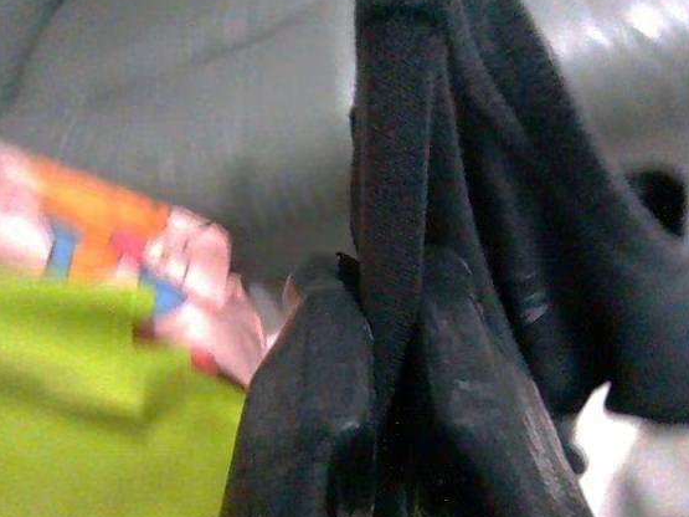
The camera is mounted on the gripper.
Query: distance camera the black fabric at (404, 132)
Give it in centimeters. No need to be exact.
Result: ~7 cm
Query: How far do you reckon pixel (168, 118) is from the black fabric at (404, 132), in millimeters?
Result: ~552 mm
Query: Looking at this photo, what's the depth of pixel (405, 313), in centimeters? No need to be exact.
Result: ~7 cm
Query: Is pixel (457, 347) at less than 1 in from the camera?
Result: no
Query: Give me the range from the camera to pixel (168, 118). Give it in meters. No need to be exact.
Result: ~0.56 m
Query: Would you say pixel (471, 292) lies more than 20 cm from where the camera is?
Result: no
